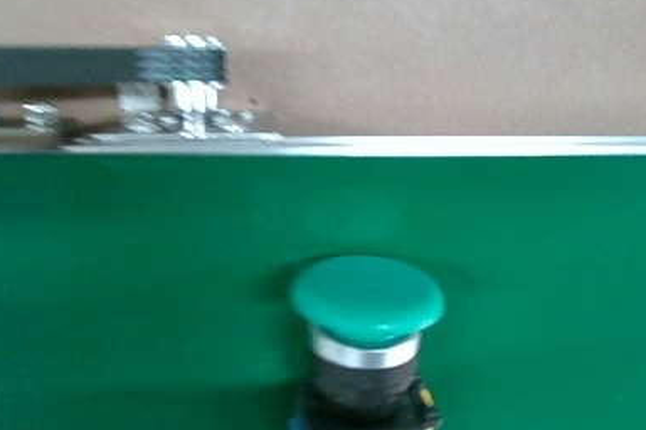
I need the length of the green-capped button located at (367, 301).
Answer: Taking its longest dimension, the green-capped button located at (367, 301) measures about 41 millimeters.
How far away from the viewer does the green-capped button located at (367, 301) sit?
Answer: The green-capped button located at (367, 301) lies at roughly 171 millimeters from the camera.
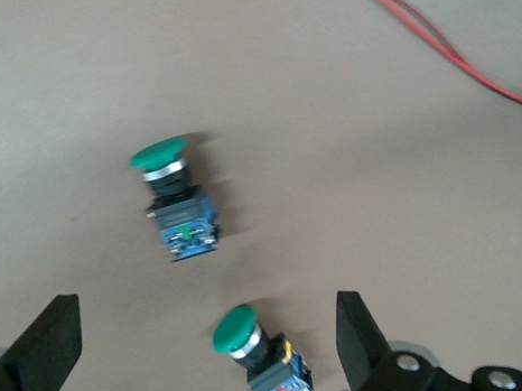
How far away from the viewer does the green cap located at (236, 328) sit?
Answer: The green cap located at (236, 328) lies at roughly 309 millimeters from the camera.
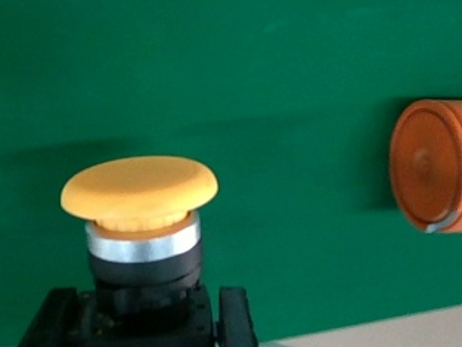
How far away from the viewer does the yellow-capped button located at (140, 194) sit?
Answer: The yellow-capped button located at (140, 194) lies at roughly 137 millimeters from the camera.
